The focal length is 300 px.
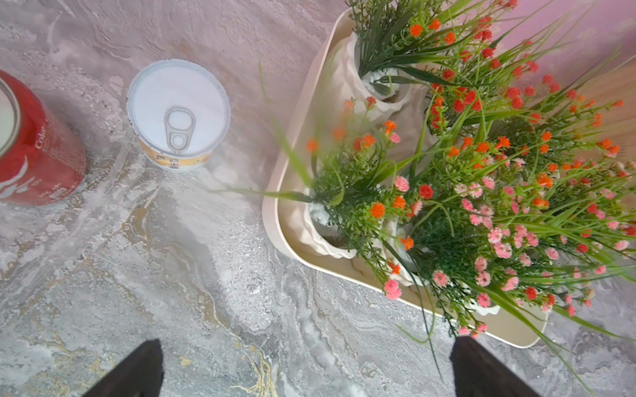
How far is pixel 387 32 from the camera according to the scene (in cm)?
26.1

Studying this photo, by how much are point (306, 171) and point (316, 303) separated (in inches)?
6.84

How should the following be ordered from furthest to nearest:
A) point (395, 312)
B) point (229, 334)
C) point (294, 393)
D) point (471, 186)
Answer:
point (395, 312) → point (294, 393) → point (229, 334) → point (471, 186)

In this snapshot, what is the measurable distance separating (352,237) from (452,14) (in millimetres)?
183

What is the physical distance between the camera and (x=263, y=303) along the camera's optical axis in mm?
304

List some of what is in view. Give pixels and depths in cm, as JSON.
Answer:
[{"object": "small pull-tab tin", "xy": [179, 115], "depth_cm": 22.8}]

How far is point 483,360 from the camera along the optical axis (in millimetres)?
85

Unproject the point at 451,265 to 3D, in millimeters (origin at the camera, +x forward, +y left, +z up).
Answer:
(250, -108, -51)

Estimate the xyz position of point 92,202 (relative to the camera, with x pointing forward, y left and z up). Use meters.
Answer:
(0.247, 0.192, -0.002)

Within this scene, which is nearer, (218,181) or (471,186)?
(471,186)

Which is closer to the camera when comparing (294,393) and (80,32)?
(80,32)

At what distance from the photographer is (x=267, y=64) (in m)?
0.327

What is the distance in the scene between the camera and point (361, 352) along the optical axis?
34.7cm

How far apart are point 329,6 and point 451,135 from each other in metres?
0.244

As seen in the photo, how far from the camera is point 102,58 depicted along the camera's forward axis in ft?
0.846

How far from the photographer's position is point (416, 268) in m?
0.287

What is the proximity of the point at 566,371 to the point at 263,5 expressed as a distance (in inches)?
26.55

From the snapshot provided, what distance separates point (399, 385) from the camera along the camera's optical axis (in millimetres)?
364
